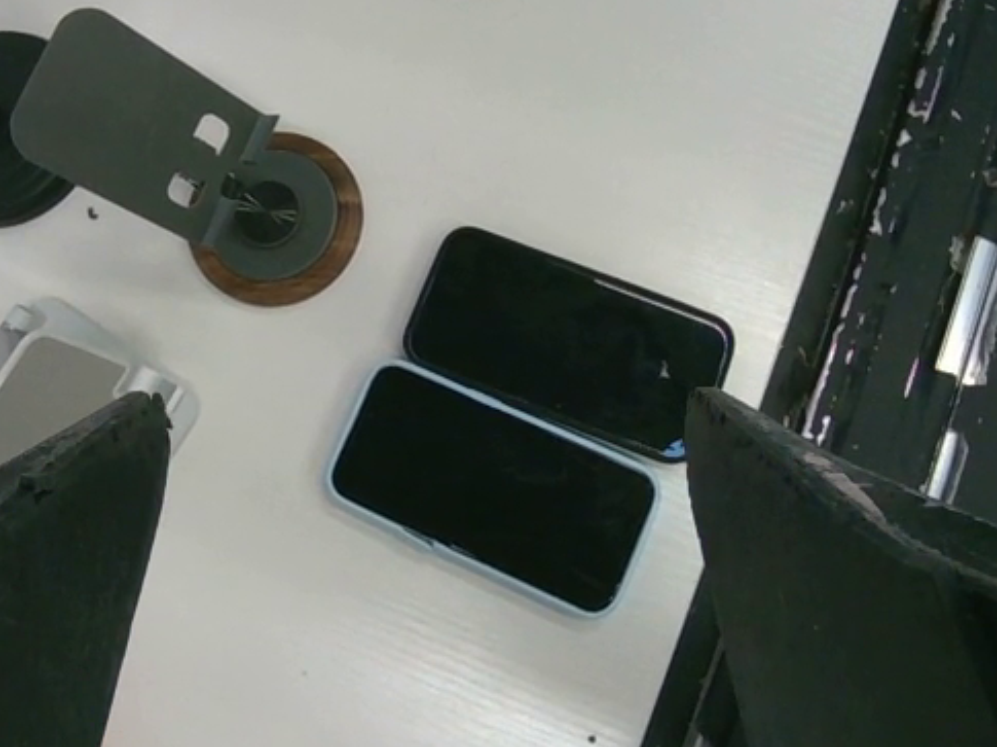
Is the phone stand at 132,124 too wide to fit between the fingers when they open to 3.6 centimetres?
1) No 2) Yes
2)

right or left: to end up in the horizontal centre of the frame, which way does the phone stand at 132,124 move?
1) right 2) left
1)

